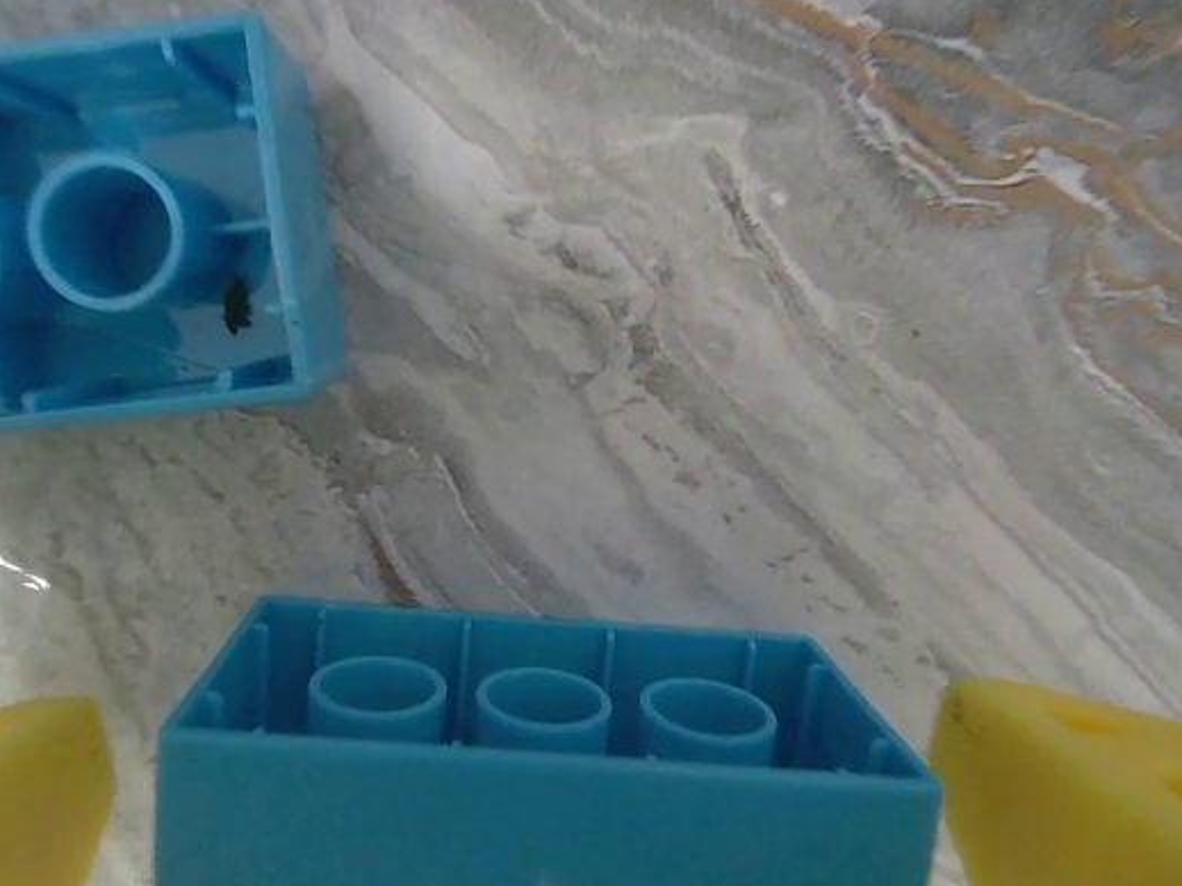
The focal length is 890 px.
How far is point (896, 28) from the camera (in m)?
0.095
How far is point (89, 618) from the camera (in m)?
0.100
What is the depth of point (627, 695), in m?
0.096
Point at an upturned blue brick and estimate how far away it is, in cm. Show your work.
Pixel: (545, 852)
Edge pixels: (158, 768), (928, 768)
Size in the image = 928 - 158 = 770 px
True size ≈ 6.3 cm
Depth = focal length * true size / size in the image = 890 * 6.3 / 770 = 7.3 cm
